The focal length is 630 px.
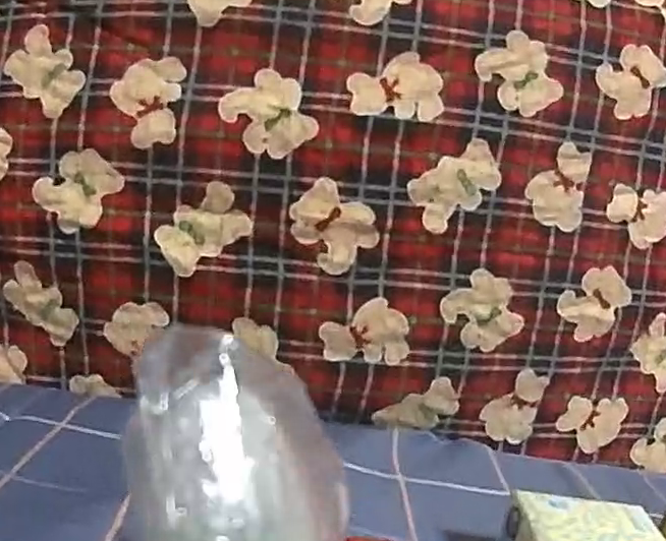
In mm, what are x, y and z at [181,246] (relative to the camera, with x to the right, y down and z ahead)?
(-120, -22, 490)

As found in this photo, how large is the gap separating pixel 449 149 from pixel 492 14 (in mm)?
127

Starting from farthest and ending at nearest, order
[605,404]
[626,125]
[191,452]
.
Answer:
[605,404]
[626,125]
[191,452]

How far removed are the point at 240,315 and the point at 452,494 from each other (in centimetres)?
22.0

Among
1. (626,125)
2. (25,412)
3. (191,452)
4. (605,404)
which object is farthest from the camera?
(605,404)

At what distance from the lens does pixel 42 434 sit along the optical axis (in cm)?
41.4

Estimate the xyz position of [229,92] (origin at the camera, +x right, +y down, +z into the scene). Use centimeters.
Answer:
(-7.7, -14.4, 47.6)

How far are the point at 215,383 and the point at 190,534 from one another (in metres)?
0.017

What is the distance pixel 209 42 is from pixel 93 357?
289 millimetres

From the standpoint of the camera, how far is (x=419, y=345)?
0.522 metres

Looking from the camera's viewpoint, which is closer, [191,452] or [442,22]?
[191,452]

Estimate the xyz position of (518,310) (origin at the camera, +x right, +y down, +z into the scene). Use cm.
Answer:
(16.1, 2.9, 52.4)

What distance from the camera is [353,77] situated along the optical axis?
48.2 cm

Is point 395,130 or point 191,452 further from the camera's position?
point 395,130

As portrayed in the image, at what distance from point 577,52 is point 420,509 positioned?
39.8cm

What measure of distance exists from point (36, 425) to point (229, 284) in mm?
190

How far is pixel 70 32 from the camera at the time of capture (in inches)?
18.12

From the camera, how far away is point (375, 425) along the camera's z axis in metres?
0.535

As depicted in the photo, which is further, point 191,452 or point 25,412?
point 25,412

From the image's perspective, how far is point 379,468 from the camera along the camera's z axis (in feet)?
1.487

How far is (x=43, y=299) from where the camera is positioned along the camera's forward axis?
0.500 metres

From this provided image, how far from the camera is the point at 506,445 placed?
55.6 centimetres

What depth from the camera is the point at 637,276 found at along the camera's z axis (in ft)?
1.740
